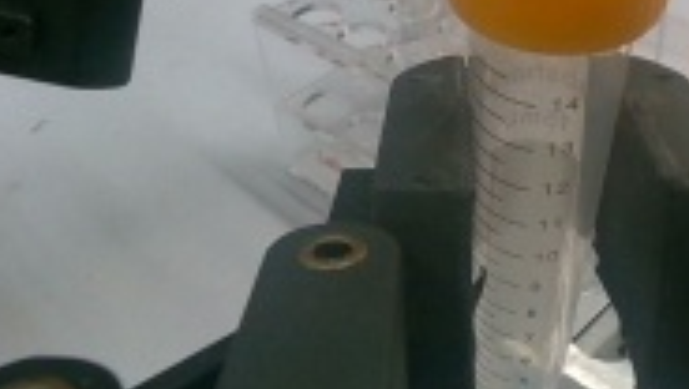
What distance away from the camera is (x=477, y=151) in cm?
7.9

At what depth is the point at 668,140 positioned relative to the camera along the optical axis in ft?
0.251

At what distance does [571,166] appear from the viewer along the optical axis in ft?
0.245

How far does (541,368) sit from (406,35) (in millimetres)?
186

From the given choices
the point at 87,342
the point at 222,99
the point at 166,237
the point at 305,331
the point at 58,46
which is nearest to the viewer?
the point at 305,331

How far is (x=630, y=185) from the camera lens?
80 mm

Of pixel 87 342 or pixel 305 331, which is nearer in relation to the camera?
pixel 305 331

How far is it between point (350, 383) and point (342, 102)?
23.2 cm

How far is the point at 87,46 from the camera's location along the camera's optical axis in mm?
172

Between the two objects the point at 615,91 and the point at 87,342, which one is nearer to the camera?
the point at 615,91

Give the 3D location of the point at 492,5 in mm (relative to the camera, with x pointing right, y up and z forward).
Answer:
(11, 14, 60)

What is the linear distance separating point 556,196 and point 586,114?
0.011 metres

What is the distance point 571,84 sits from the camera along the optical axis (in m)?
0.065

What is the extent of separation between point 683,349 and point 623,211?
0.59 inches

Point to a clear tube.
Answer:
(529,192)

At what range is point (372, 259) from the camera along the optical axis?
0.236ft

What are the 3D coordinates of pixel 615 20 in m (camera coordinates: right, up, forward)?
(0.021, 0.013, 0.059)

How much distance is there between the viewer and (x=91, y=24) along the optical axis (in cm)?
17.0
